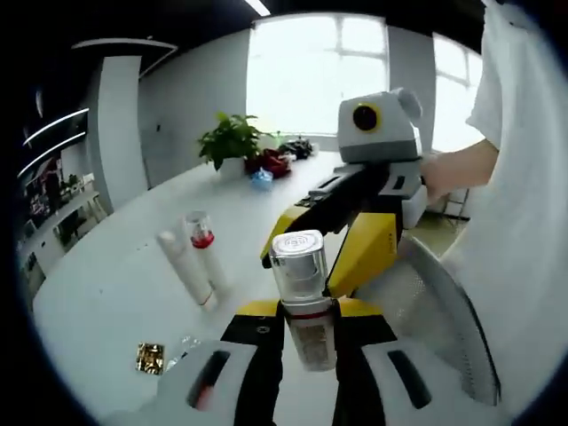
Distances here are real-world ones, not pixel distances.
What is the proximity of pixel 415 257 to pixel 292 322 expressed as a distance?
0.219m

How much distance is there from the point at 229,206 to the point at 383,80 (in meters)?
2.155

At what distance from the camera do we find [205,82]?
1.776m

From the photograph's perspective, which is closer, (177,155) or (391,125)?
(391,125)

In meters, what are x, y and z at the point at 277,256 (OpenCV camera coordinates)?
(-0.011, 0.017, 0.082)

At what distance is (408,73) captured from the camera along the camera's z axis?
1401 millimetres

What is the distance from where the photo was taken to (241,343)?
0.206 ft

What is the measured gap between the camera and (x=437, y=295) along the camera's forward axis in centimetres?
17.6

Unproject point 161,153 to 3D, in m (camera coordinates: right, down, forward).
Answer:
(-2.334, -1.067, 2.324)

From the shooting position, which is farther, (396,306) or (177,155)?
(177,155)

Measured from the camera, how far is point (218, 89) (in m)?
1.829

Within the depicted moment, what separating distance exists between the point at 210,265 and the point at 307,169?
0.955 meters

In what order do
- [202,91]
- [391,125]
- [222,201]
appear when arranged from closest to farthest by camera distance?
[391,125] → [222,201] → [202,91]

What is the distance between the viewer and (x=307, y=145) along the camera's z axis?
4.916 feet

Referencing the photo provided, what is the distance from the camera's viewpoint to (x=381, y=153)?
14.9 centimetres

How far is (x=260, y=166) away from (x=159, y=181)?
282.7cm

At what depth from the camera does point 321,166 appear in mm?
1196

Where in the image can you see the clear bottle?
(300,280)
